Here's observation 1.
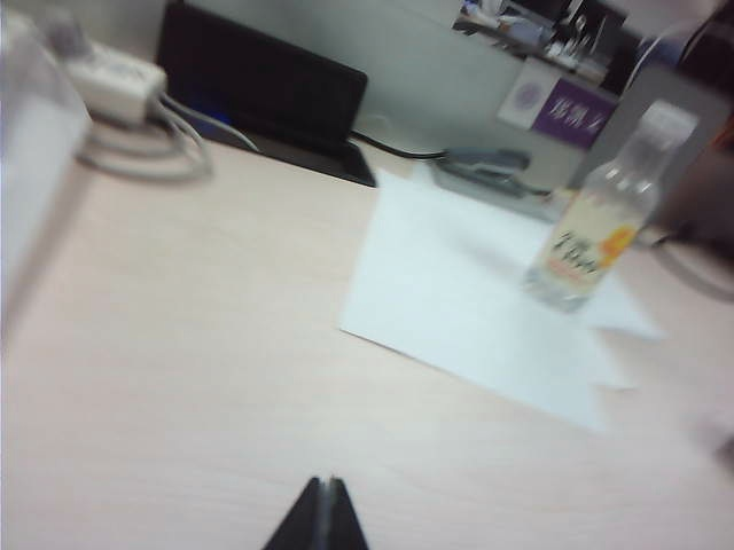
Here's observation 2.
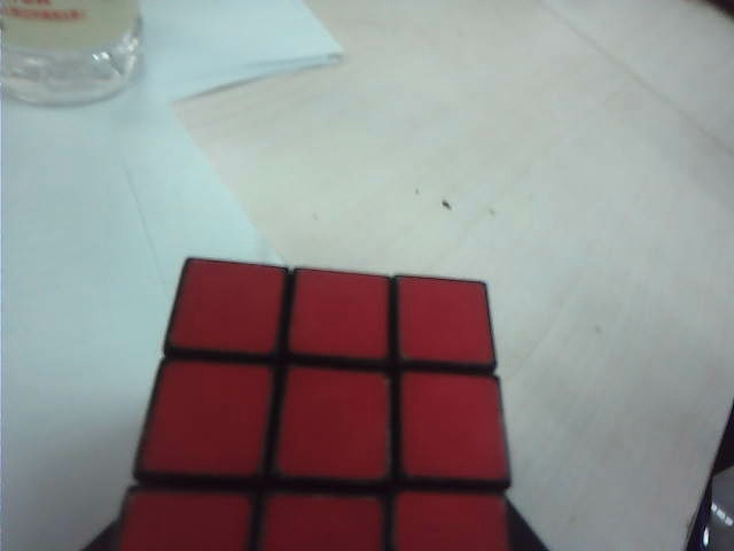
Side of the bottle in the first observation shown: right.
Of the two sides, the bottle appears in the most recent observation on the left.
